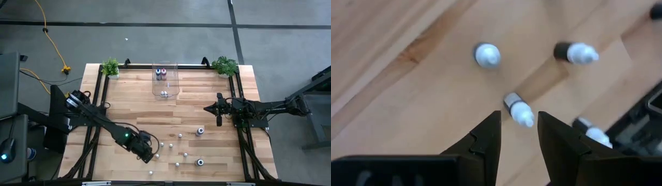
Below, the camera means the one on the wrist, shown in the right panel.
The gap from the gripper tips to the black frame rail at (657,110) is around 19 cm.
